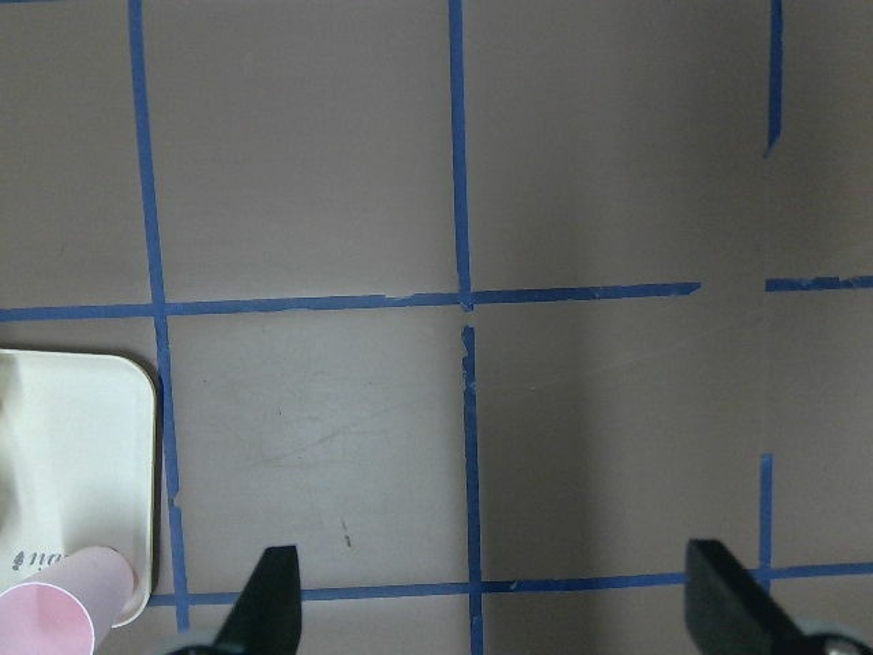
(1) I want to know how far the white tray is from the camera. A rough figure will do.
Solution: about 503 mm
